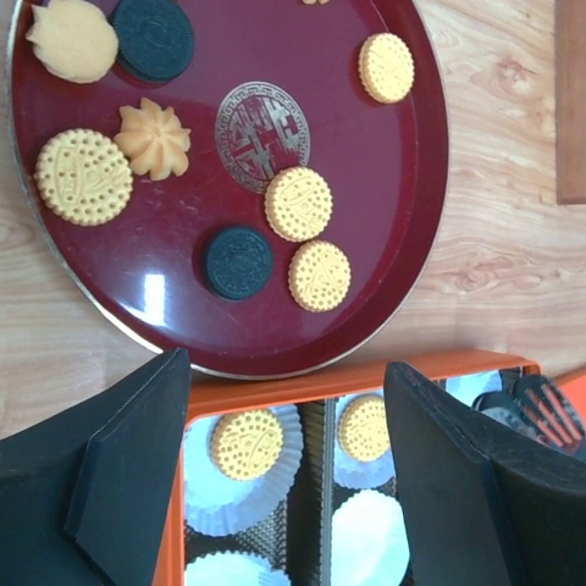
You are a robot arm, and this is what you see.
Operator: Moving the red plate near (278, 45) toward the golden cookie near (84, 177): is that a move to the left or to the right in this view? Answer in JSON.
Robot: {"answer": "left"}
Operator: The golden cookie is where the orange compartment tray near (221, 397) has to end up. Which way does it move, left or right? Answer in JSON.
Robot: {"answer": "left"}
Operator: Along the gripper's pointing axis, does a displacement of 4.6 inches bring the fingertips beyond the plane level with the orange compartment tray near (221, 397)? Answer in JSON.
Robot: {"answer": true}
Operator: The orange compartment tray near (221, 397) doesn't move. Which direction in the frame, up or down, does the red plate near (278, 45) have to travel to reach it? Answer in JSON.
Robot: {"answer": "down"}
